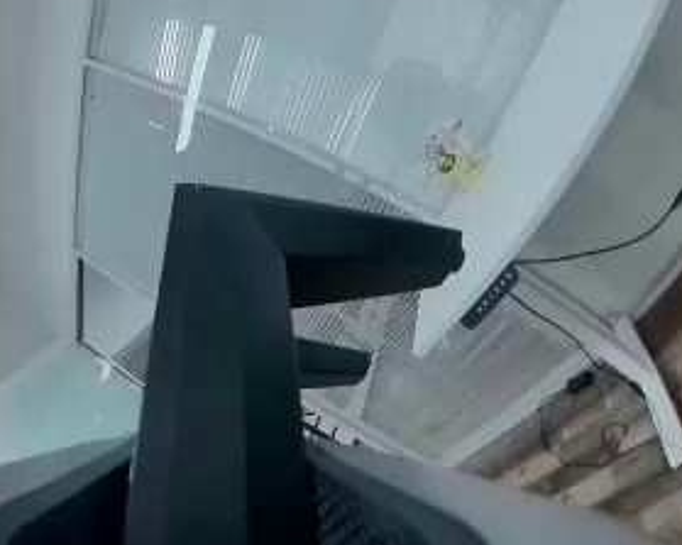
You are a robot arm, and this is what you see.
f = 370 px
Operator: What's the additional depth of the point at (8, 177) compared with the point at (524, 98)?
A. 26.1 centimetres B. 55.3 centimetres
Robot: B
Operator: Need depth of the point at (455, 397) from the camera.
A. 169.0 centimetres B. 80.1 centimetres C. 38.0 centimetres
Robot: A
Operator: Tell me how far into the scene the point at (50, 57) sits, measured from the camera.
A. 115.2 centimetres B. 73.1 centimetres
Robot: A
Operator: Please tell me whether the point at (414, 162) or the point at (358, 321) is farther from the camera.
A. the point at (414, 162) B. the point at (358, 321)
Robot: B
Operator: Please report the distance between the lens and the point at (103, 59).
A. 372.7 centimetres B. 668.1 centimetres C. 207.9 centimetres D. 116.0 centimetres
Robot: D
Operator: What is the Euclidean distance between the point at (455, 397) and the point at (50, 57)?
A. 492.8 centimetres B. 239.0 centimetres
Robot: B
